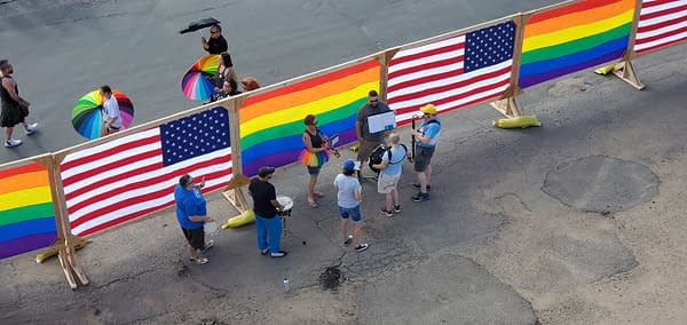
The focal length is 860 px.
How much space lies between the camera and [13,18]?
61.1ft

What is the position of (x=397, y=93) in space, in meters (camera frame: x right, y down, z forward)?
(0.87, -1.10, 13.68)

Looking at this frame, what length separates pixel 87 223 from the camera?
11.7 m

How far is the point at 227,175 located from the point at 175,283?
1.80 metres

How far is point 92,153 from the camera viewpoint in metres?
11.2

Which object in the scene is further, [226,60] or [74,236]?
[226,60]

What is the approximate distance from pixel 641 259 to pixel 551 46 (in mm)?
4345

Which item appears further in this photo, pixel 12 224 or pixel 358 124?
pixel 358 124

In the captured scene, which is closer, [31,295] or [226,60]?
[31,295]

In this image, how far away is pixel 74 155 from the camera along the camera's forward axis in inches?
436

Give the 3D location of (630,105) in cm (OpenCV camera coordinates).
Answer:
(518, -102, 1552)

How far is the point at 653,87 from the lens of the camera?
52.7 ft

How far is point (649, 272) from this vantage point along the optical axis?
11.7 meters

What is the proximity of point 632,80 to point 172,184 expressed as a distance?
901cm

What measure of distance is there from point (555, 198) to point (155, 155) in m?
6.04

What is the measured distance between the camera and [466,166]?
1401cm

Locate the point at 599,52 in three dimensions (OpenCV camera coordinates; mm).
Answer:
(4547, -1963, 15281)

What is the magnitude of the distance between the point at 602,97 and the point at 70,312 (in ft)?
32.8

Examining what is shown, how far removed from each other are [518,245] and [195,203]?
4.58 meters

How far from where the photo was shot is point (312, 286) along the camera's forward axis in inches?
456

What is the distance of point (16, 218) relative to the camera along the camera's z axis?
11.0 meters
